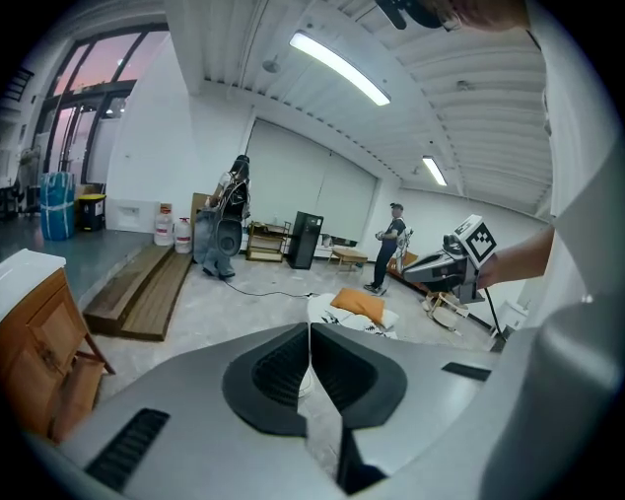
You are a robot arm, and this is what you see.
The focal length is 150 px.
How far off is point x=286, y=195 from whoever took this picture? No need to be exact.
295 cm.
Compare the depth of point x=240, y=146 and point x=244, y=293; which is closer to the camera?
Point x=244, y=293.
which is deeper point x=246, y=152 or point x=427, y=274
Point x=246, y=152.
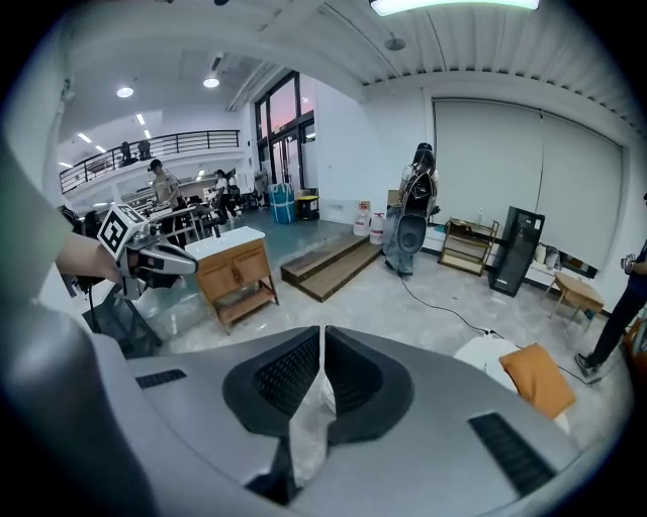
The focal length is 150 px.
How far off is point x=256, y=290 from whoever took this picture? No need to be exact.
157 cm.
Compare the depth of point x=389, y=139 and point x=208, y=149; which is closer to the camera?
Point x=389, y=139.
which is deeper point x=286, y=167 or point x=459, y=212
Point x=286, y=167.
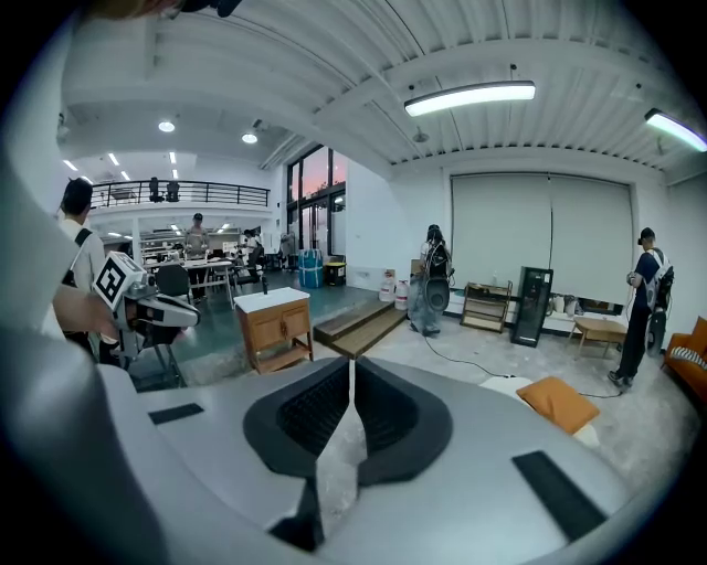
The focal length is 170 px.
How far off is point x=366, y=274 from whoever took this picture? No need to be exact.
372 cm.
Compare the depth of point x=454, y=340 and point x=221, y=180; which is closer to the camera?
Point x=454, y=340.
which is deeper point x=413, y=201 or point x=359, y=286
Point x=359, y=286.
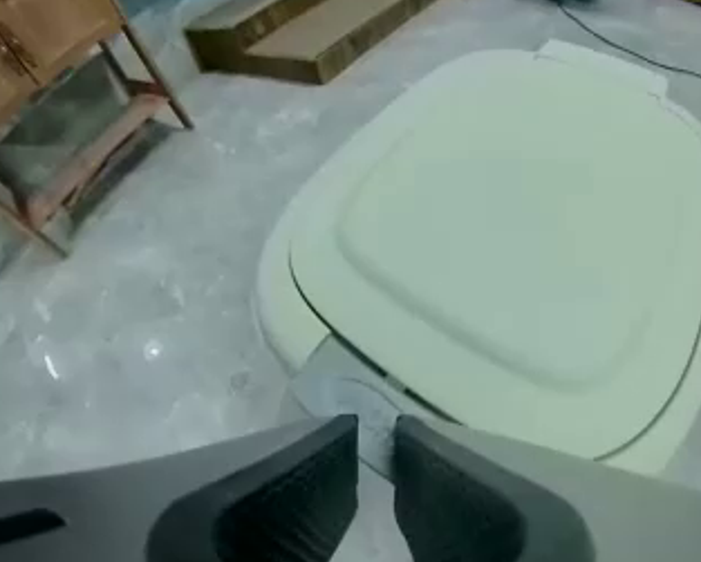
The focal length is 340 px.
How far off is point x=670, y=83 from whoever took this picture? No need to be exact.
67 cm.
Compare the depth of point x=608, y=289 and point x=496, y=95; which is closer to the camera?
Point x=608, y=289.
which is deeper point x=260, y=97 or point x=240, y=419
Point x=260, y=97.
